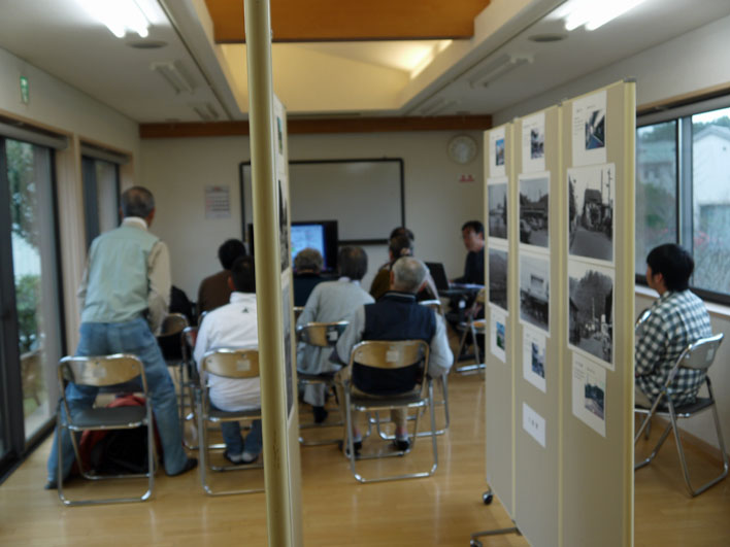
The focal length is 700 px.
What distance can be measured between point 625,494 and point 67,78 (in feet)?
15.7

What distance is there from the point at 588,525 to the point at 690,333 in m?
1.72

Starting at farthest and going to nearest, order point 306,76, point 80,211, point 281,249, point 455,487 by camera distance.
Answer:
point 306,76, point 80,211, point 455,487, point 281,249

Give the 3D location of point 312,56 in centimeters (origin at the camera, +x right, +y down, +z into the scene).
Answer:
(-57, -238, 763)

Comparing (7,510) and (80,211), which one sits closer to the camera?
(7,510)

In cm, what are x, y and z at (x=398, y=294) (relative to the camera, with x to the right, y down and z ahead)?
(19, 12, 392)

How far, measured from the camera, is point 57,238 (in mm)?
5267

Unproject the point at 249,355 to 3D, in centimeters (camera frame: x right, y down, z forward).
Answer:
(-59, 42, 356)

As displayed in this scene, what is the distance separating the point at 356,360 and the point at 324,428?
4.24 ft

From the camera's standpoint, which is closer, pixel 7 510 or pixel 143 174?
pixel 7 510

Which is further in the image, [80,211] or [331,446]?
[80,211]

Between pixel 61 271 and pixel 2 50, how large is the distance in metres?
1.83

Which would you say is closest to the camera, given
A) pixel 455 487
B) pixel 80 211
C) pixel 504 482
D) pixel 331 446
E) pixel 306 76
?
pixel 504 482

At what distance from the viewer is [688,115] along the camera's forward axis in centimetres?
467

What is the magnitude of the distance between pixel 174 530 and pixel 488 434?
1588 millimetres

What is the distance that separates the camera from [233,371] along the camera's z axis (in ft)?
11.7

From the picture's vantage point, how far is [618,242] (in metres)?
1.96

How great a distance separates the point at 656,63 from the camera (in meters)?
4.73

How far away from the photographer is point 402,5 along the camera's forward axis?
455 cm

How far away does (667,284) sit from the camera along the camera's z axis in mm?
3673

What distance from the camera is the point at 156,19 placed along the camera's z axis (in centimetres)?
354

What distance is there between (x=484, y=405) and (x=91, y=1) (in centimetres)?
373

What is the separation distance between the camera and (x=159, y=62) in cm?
464
